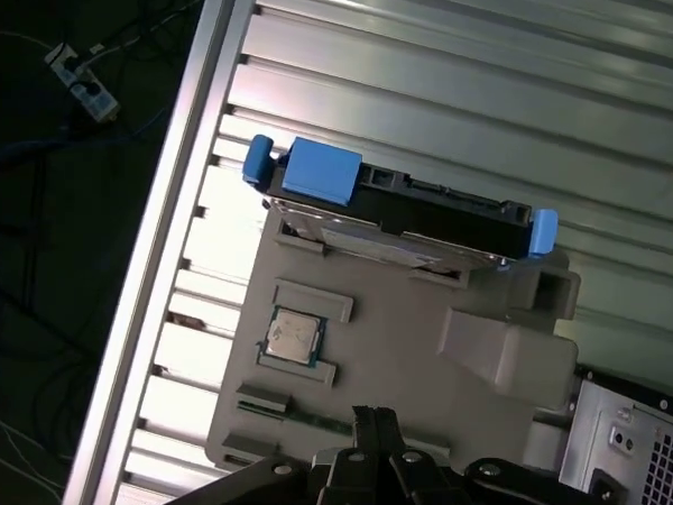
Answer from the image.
- the depth at the grey moulded fixture at (355, 302)?
- about 31.1 cm
- Let me check the distance from the disk at (433, 214) to the grey moulded fixture at (355, 302).
- about 15.4 cm
- Does the disk at (433, 214) fall at a range of less than 7.5 cm from the camera?
- no
- Is the surface at (90, 288) more remote from the camera than the small square processor chip at (293, 337)?
- yes
- The surface at (339, 165) nearer to the lens than the surface at (443, 493)?
- no
- Quick one: depth of the ribbed aluminium table at (488, 83)?
- about 32.6 cm
- I need to know which of the surface at (343, 484) and the surface at (297, 328) is farther from the camera.
- the surface at (297, 328)
